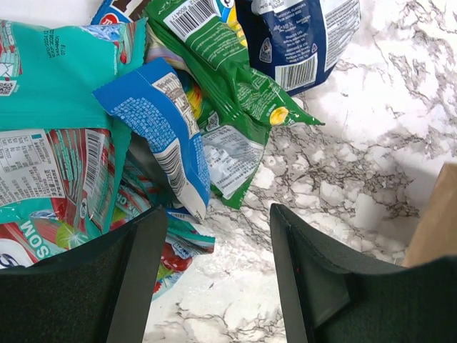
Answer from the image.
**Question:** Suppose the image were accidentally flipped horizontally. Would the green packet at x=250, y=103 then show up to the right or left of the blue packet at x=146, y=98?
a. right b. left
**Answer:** b. left

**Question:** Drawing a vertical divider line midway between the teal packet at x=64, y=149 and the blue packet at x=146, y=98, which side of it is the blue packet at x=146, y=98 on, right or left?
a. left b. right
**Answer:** b. right

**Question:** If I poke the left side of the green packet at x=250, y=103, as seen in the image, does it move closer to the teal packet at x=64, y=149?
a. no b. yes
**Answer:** a. no

